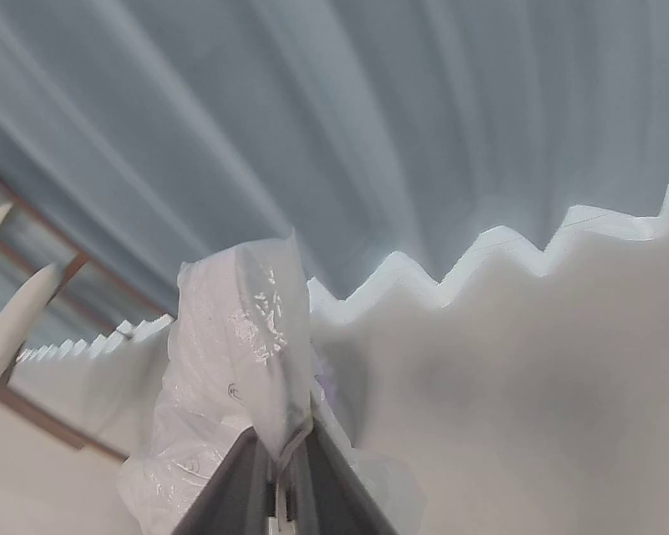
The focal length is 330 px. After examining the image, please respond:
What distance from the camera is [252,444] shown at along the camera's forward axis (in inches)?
2.89

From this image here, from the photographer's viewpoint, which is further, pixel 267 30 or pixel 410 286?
pixel 410 286

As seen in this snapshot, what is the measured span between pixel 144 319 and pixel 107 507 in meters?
0.60

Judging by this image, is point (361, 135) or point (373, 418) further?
point (373, 418)

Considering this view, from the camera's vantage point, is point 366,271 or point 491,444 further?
point 366,271

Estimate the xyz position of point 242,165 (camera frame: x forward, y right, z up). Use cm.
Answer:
(46.0, -13.3, 15.0)

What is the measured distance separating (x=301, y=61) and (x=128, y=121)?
0.29 metres

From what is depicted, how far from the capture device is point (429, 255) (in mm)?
573

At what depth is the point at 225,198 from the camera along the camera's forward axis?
1.956 feet

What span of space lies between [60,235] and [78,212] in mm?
75

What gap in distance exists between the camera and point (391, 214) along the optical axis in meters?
0.59

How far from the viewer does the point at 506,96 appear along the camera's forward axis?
1.274 feet

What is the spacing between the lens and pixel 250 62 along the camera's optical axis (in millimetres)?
407

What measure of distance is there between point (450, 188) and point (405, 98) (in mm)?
184

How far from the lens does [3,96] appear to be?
1.273 ft

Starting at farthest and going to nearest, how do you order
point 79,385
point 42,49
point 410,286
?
point 79,385 → point 410,286 → point 42,49

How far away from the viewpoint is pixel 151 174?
49.1cm

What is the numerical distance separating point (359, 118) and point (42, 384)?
1.88 metres

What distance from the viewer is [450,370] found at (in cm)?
53.9

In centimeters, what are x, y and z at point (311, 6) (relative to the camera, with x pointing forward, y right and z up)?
(30.0, -1.7, 28.3)

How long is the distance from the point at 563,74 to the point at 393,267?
1.611ft

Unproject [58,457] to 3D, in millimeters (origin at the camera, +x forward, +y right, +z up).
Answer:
(828, -952, -695)

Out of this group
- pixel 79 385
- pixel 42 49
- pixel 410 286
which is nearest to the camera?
pixel 42 49
